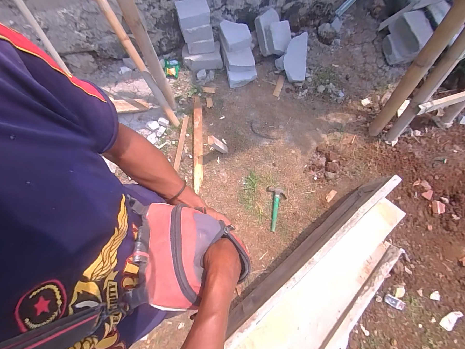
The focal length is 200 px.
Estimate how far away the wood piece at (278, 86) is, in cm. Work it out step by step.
Opposite edges: (282, 75), (274, 96)
True span ≈ 18.8 cm
Apparent span = sqrt((282 - 274)^2 + (96 - 75)^2) = 22 px
Depth = focal length * true span / apparent span = 200 * 18.8 / 22 = 170.9 cm
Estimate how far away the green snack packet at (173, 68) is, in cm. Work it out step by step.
Opposite edges: (175, 59), (175, 78)
True span ≈ 15.5 cm
Apparent span = 78 - 59 = 19 px
Depth = focal length * true span / apparent span = 200 * 15.5 / 19 = 163.2 cm
